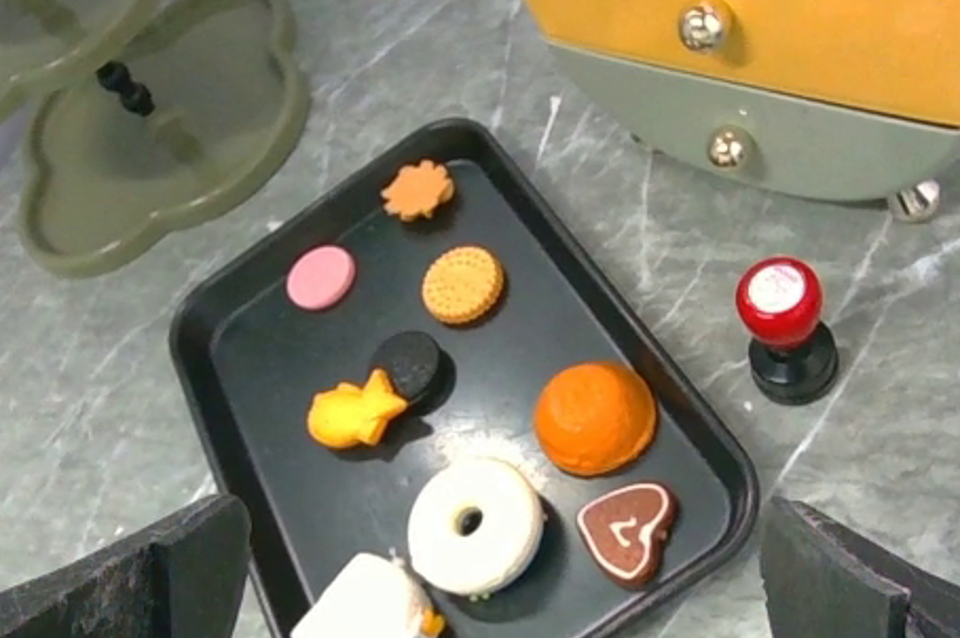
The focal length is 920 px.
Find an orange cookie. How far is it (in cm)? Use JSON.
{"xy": [466, 279], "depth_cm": 52.8}
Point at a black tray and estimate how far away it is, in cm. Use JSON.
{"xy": [261, 353], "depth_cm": 57.4}
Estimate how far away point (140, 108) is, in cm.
69.4
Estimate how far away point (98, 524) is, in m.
0.56
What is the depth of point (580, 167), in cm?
55.1
